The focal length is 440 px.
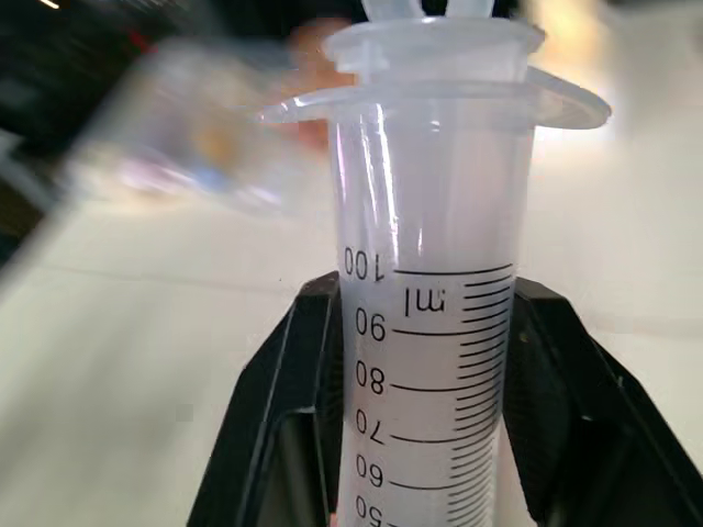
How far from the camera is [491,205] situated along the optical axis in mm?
69

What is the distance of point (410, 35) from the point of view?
0.07 meters

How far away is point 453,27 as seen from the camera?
65 millimetres

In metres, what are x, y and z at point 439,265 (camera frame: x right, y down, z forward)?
(0.015, 0.000, 0.069)

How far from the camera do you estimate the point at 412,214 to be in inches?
2.67

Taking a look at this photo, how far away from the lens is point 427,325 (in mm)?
71

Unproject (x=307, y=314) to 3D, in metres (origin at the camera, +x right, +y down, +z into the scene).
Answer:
(-0.007, 0.009, 0.074)

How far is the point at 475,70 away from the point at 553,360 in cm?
4.5

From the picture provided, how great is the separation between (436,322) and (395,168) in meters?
0.03

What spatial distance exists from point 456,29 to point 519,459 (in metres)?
0.07

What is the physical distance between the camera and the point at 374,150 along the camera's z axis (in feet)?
0.23

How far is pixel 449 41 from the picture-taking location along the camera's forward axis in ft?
0.21

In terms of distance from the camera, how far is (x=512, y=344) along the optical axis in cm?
7.7

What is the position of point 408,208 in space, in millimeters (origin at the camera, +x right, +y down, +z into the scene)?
(10, -9, 68)

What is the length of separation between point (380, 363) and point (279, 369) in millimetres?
20

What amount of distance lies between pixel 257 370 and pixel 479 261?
3.9cm

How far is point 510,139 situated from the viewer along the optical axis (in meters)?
0.07
